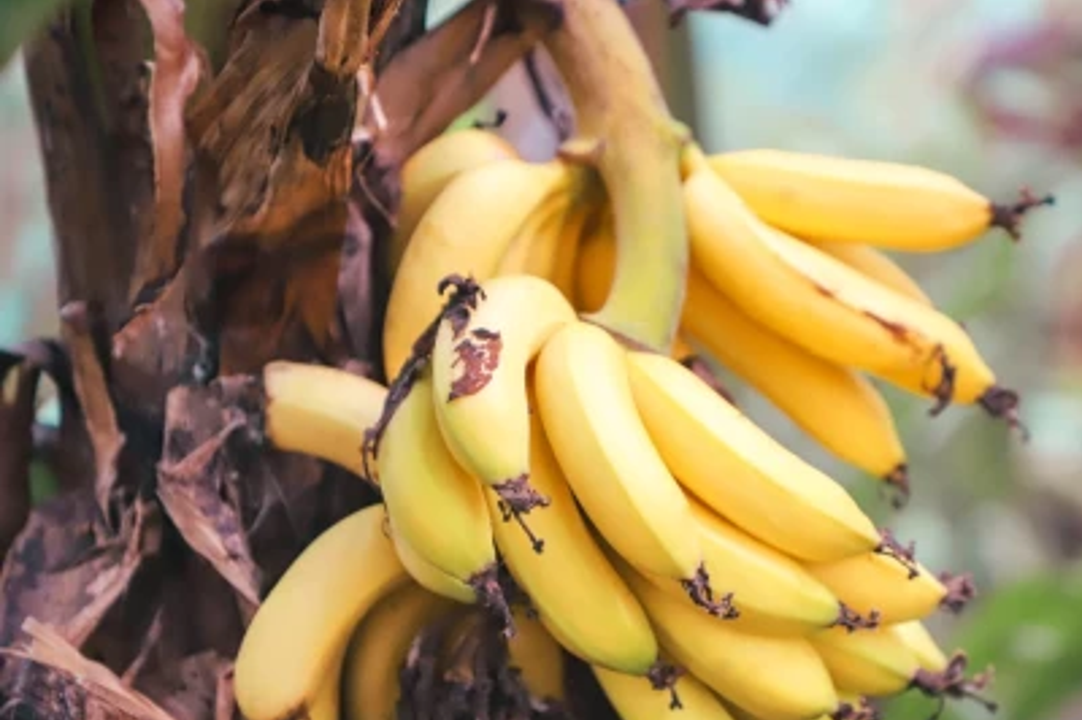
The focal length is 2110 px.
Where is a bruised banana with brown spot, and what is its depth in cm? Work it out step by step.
Pixel: (496, 383)
Edges: (496, 523), (504, 277)
Span in the image = sqrt((504 - 496)^2 + (523 - 277)^2) = 246 px
Real span: about 8.2 cm
Depth = focal length * real span / span in the image = 2110 * 8.2 / 246 = 70.3 cm
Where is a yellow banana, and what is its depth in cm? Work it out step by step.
Pixel: (864, 198)
Edges: (715, 169), (1018, 223)
Span in the image = sqrt((1018 - 715)^2 + (223 - 169)^2) = 308 px
Real span: about 12.4 cm
Depth = focal length * real span / span in the image = 2110 * 12.4 / 308 = 84.9 cm
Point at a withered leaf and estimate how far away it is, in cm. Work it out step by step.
Pixel: (209, 477)
Edges: (196, 388), (244, 599)
Span in the image = sqrt((244 - 196)^2 + (599 - 388)^2) = 216 px
Real span: about 8.1 cm
Depth = focal length * real span / span in the image = 2110 * 8.1 / 216 = 79.1 cm
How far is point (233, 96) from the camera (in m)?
0.77
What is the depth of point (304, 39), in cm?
74.8
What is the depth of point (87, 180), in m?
0.82
